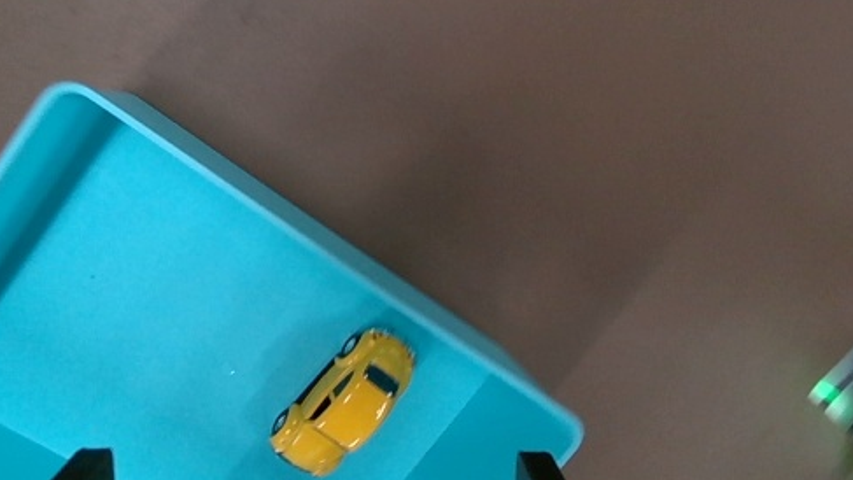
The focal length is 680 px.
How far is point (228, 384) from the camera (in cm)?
43.4
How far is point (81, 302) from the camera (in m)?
0.409
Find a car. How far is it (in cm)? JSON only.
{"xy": [344, 403], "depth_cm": 40.9}
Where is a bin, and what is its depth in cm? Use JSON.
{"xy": [144, 158], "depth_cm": 39.6}
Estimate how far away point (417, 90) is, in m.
0.408
